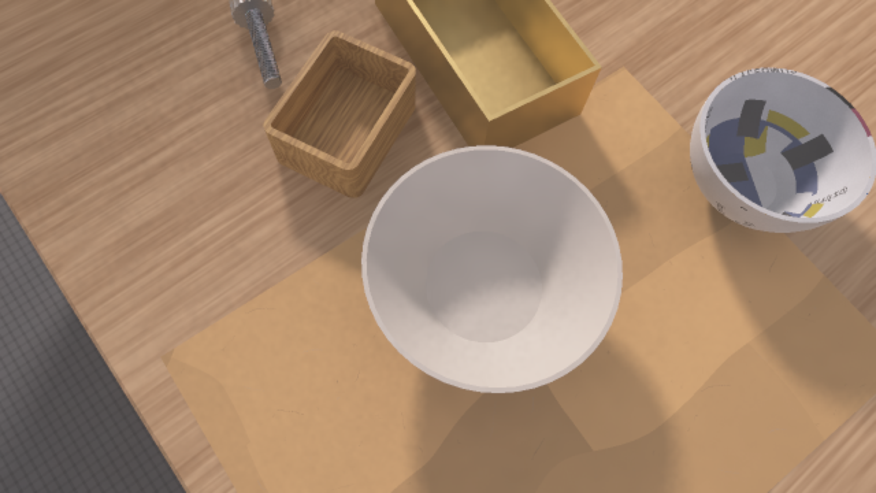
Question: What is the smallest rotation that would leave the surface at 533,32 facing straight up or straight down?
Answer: Around 90°

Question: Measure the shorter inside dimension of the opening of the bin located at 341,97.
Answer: Around 0.046m

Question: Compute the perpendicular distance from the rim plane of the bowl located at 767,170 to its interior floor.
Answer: Around 0.044m

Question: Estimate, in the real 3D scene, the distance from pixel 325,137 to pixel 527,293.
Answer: Around 0.139m

